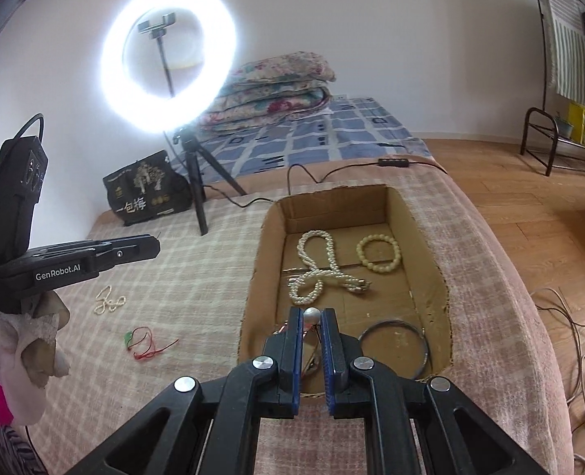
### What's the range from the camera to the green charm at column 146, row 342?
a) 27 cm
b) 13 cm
a

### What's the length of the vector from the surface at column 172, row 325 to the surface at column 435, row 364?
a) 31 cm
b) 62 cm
a

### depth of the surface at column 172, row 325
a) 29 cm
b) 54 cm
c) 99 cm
a

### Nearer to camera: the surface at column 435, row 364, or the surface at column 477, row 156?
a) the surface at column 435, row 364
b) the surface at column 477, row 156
a

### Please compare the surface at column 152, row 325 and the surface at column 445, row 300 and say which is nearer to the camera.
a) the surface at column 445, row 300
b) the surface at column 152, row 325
a

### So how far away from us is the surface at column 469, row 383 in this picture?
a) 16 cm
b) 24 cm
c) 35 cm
a

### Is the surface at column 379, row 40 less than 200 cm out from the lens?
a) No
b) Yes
b

